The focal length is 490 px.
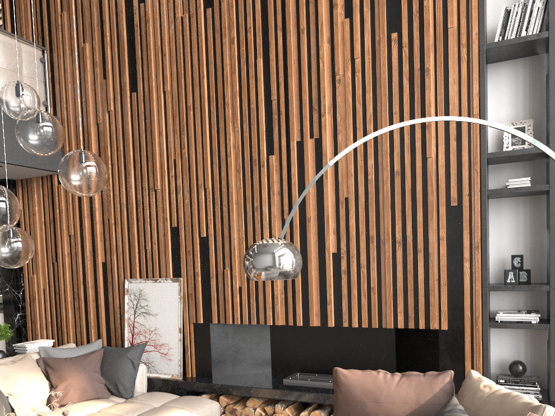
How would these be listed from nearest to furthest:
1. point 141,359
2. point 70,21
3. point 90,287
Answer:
point 141,359, point 90,287, point 70,21

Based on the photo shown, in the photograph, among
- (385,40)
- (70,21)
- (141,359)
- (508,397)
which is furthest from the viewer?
(70,21)

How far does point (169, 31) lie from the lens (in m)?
5.06

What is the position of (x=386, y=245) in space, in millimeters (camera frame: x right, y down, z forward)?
(882, 305, 3957)

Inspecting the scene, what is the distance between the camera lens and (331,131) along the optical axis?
4270 millimetres

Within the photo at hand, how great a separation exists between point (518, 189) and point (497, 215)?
399 millimetres

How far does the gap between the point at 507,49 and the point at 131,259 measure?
3887mm

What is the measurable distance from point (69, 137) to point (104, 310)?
193 centimetres

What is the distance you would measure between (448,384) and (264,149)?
2573mm

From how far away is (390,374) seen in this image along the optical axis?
297 centimetres

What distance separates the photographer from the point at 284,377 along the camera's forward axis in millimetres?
4555

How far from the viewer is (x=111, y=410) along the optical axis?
3.88m

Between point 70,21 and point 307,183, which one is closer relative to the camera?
point 307,183

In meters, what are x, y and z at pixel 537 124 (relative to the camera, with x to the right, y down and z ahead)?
(2.07, -0.66, 4.05)

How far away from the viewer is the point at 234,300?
4.53 meters

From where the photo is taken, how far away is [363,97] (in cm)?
418

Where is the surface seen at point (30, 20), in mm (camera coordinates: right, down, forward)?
(-2769, -2066, 5935)

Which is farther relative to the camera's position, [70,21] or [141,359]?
[70,21]

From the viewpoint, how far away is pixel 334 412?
9.76ft

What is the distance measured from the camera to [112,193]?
528 centimetres

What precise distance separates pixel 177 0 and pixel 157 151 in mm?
1401

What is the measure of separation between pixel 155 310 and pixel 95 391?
38.4 inches

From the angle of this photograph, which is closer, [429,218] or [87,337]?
[429,218]
